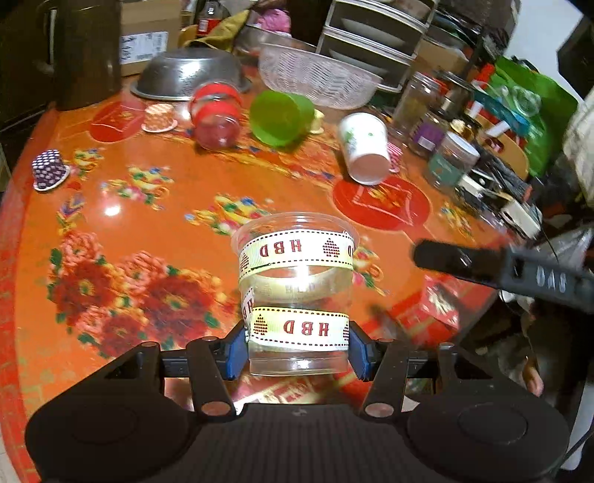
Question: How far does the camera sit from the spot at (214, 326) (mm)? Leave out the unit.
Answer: 187

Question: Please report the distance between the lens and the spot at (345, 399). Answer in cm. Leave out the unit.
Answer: 17.7

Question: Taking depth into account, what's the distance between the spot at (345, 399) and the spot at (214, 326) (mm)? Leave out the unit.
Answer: 106

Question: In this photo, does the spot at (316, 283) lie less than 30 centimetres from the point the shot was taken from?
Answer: yep

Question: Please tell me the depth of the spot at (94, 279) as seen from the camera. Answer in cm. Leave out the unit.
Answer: 17.8

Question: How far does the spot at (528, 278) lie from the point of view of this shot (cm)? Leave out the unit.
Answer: 9.3

